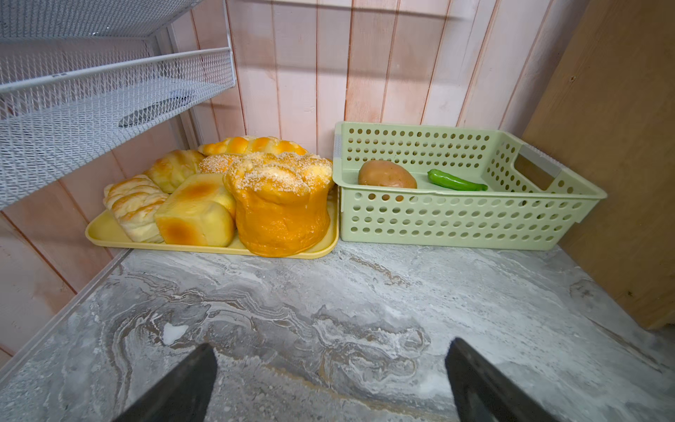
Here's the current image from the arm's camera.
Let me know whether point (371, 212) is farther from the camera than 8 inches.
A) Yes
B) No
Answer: A
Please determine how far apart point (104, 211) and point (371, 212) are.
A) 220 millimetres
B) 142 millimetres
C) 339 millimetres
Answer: C
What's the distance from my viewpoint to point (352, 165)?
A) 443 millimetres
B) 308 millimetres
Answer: A
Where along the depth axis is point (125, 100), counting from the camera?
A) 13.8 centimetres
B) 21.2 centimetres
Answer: B
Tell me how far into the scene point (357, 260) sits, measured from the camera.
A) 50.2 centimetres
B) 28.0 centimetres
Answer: B
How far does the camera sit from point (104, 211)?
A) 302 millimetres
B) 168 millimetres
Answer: A
